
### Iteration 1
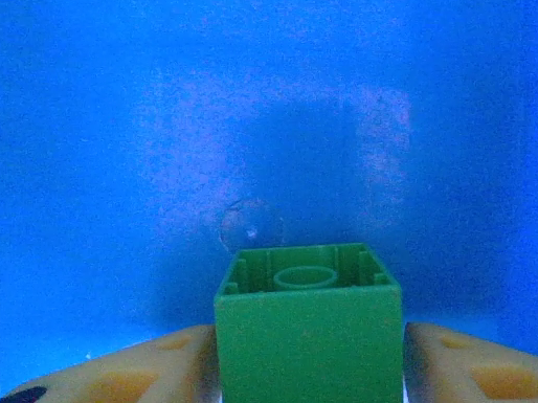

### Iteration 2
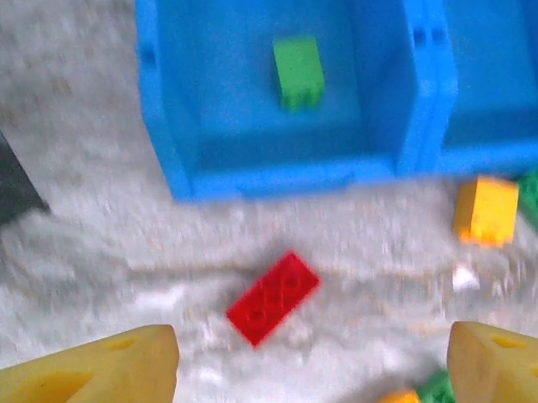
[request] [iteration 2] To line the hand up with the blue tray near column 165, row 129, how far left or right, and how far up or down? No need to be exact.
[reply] 7 cm to the left, 1 cm up
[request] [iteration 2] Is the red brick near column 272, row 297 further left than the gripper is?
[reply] yes
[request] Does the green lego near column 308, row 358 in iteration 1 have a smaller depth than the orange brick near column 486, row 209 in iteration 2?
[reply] yes
